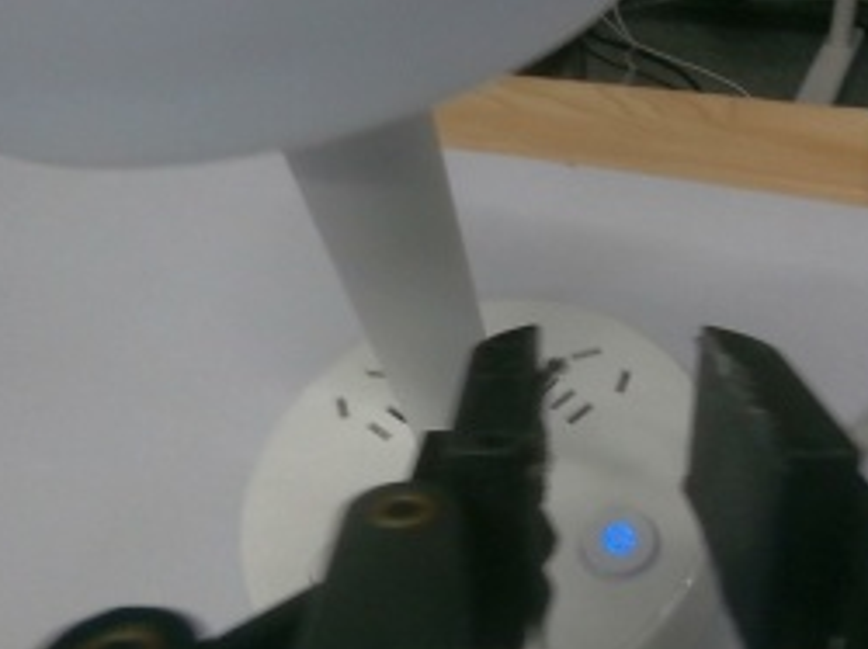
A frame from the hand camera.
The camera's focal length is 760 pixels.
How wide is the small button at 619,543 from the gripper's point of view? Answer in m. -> 0.016 m.
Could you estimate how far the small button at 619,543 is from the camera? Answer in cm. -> 15.9 cm.
